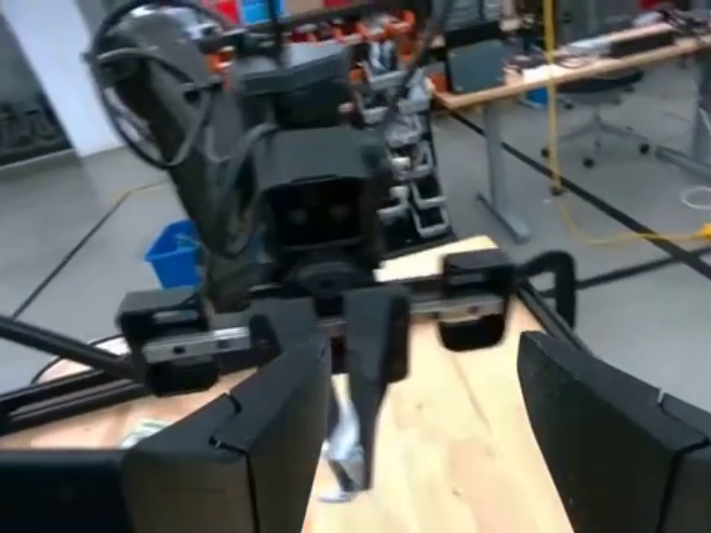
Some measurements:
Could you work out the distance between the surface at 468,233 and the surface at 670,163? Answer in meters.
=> 1.41
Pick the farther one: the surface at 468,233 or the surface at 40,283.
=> surface at 40,283
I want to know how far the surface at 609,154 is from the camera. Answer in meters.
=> 3.22
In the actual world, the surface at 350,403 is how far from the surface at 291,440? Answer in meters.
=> 0.11
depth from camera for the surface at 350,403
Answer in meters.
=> 0.19
